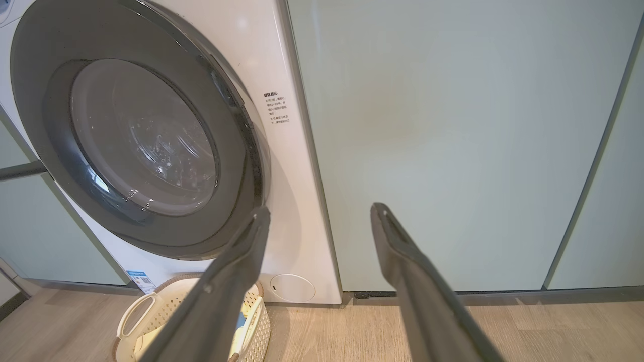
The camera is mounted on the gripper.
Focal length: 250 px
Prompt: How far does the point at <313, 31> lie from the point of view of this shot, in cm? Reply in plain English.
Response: The point at <313, 31> has a depth from the camera of 30.3 cm.

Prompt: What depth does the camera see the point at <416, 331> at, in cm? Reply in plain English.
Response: The camera's distance to the point at <416, 331> comes out to 6.4 cm.

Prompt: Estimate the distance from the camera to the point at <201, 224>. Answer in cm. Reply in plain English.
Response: The point at <201, 224> has a depth from the camera of 47.8 cm.

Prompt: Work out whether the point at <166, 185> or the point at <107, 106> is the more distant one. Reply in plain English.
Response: As for the point at <166, 185> and the point at <107, 106>, the farther away is the point at <166, 185>.

